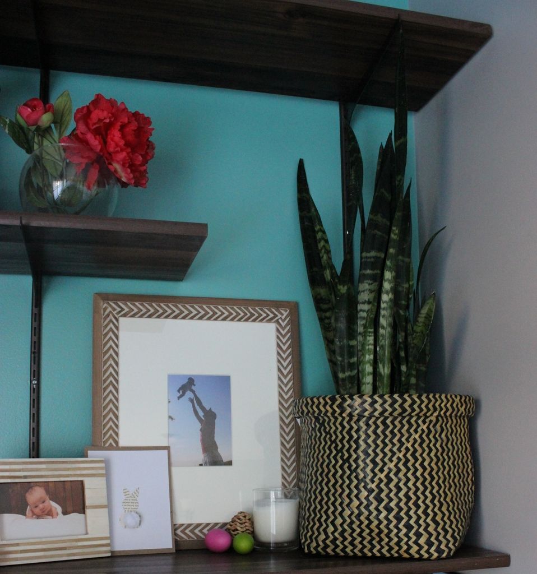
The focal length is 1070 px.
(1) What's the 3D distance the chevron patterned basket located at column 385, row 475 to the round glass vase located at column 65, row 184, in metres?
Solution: The distance is about 0.65 meters.
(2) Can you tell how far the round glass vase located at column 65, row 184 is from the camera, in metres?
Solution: 1.61 meters from the camera.
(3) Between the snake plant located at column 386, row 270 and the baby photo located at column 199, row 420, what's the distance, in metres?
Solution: About 0.40 meters, straight-line.
